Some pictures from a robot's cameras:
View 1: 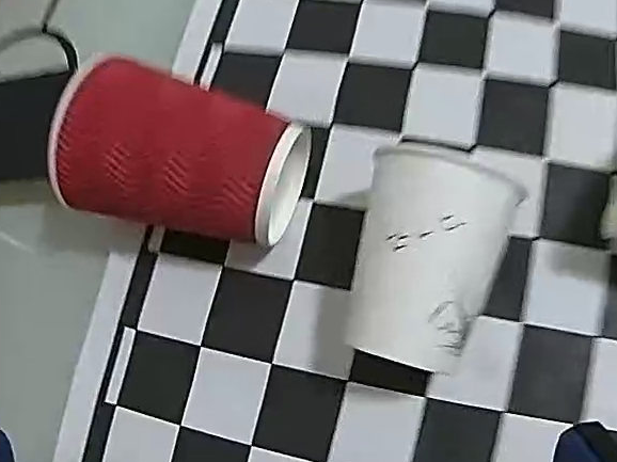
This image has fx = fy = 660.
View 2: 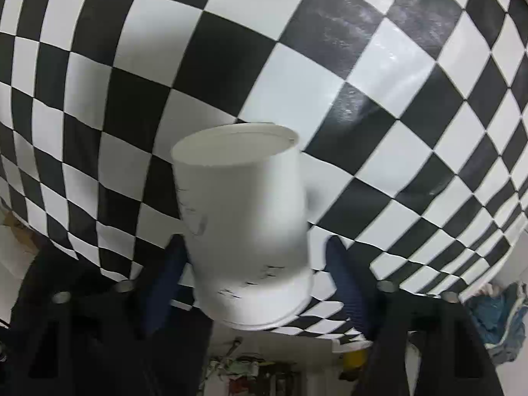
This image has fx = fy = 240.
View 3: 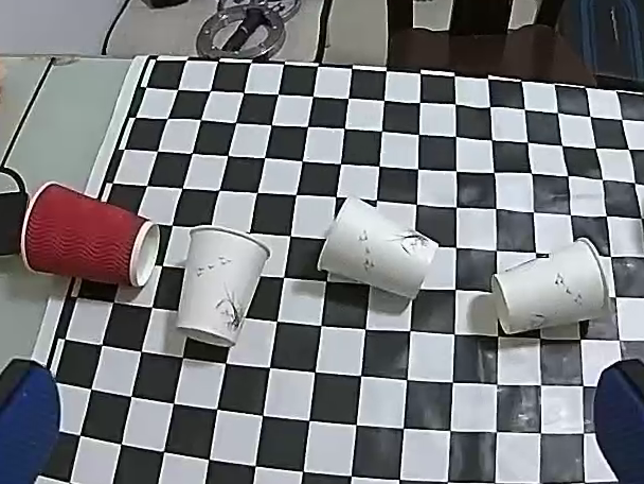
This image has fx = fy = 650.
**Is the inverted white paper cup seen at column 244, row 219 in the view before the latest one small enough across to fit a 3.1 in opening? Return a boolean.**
true

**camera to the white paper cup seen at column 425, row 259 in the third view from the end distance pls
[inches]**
10.5 in

